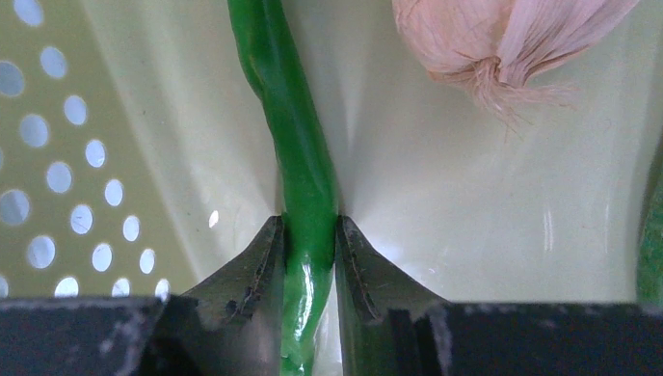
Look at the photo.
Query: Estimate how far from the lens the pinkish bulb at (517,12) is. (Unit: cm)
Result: 8.2 cm
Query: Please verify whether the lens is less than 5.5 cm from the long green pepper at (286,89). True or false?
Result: false
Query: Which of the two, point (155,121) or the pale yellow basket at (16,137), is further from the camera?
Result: point (155,121)
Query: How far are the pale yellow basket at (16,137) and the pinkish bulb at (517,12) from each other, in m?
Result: 0.124 m
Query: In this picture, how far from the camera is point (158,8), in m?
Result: 0.126 m
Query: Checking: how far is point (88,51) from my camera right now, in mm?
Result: 124 mm
